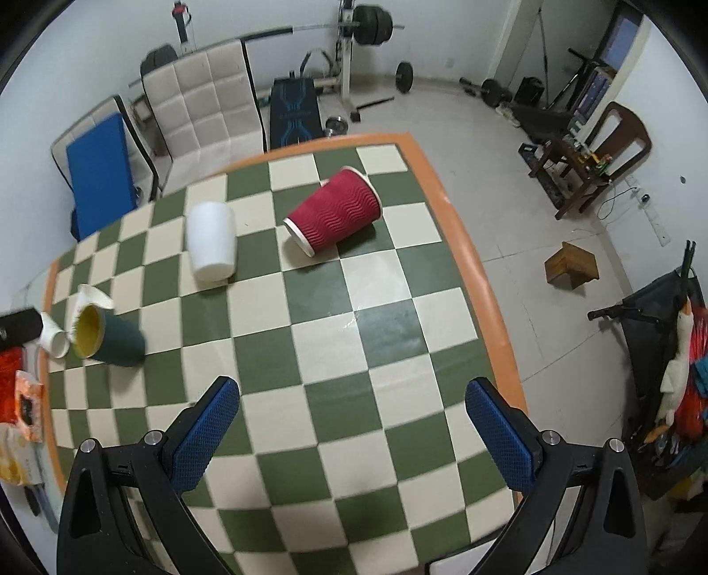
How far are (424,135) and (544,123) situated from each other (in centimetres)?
155.8

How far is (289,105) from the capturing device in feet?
4.46

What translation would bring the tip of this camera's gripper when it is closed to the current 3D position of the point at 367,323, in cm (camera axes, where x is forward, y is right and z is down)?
(20.9, 2.0, -0.9)

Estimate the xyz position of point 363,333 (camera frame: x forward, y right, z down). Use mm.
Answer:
(334, 15, 40)

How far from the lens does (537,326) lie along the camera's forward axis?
114.2 cm

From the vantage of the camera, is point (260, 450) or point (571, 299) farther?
point (571, 299)

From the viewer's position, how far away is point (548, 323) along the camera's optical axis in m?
1.15

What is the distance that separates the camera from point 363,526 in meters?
0.25

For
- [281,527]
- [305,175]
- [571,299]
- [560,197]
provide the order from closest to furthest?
[281,527] → [305,175] → [571,299] → [560,197]

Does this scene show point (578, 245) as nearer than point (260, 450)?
No

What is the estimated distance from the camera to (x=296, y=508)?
0.26 metres

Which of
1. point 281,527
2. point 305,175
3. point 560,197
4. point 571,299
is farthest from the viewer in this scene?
point 560,197

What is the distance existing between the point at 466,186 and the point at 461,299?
54.24 inches

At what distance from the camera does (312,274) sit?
1.174ft

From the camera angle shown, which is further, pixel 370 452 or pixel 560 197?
pixel 560 197

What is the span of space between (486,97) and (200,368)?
294.7cm

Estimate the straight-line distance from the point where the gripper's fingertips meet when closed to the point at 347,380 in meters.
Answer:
0.19

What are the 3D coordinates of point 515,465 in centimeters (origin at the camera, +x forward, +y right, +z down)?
(6.4, 5.3, 5.3)

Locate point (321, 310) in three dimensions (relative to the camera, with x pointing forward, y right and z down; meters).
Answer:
(0.342, -0.036, 0.012)

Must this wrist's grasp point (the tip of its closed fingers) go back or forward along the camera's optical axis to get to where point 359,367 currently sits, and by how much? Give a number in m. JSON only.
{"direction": "forward", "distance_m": 0.191}

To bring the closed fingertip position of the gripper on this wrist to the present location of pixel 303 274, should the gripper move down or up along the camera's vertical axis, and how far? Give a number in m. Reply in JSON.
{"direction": "up", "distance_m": 0.071}

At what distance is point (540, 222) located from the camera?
1381 mm

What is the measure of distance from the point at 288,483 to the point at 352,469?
3.14 inches

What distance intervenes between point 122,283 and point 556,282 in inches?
71.46

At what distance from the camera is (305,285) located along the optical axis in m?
0.35

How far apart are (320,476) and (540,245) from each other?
1.66 metres

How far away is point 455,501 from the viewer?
0.26 m
